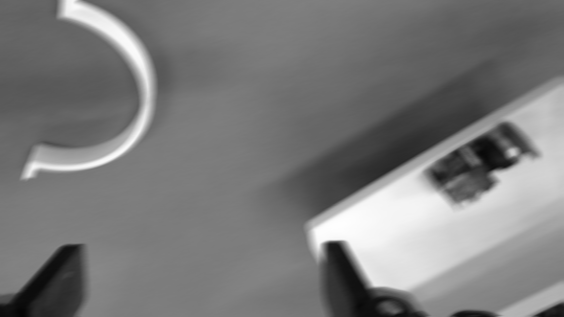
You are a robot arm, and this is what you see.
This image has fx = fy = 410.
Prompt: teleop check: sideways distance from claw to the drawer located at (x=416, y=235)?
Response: Right 0.204 meters

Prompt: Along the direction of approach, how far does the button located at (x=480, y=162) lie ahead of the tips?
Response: 0.163 meters

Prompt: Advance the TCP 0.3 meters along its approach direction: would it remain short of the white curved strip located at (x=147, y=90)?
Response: No

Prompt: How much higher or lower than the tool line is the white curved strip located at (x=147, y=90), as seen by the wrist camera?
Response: Up 0.052 meters

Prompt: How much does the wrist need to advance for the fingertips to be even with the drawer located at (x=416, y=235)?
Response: 0.251 meters

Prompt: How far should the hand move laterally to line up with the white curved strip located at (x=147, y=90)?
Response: Left 0.064 meters

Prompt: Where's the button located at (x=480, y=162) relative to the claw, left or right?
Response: Right

